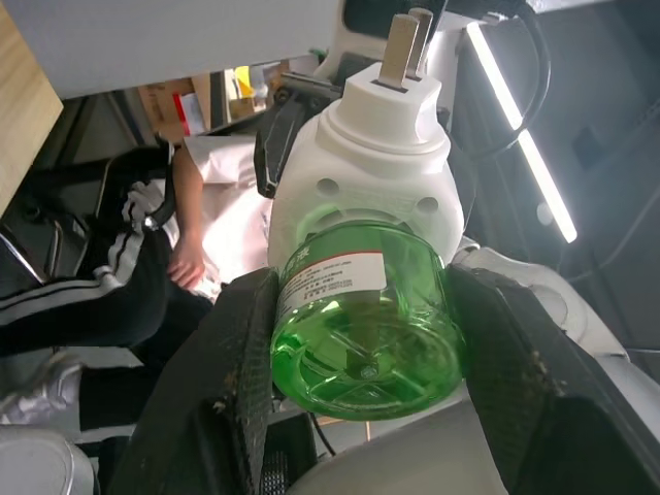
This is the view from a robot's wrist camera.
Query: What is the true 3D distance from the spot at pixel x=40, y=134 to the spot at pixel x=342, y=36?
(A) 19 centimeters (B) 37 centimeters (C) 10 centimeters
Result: (B) 37 centimeters
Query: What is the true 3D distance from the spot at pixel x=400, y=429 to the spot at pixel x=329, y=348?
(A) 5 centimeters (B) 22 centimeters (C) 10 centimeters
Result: (B) 22 centimeters
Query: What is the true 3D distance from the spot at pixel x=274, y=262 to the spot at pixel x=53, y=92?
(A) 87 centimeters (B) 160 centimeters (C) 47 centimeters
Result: (C) 47 centimeters
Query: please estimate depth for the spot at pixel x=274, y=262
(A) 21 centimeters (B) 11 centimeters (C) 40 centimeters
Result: (B) 11 centimeters
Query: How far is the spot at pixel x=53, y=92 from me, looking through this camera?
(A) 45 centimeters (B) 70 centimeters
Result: (A) 45 centimeters
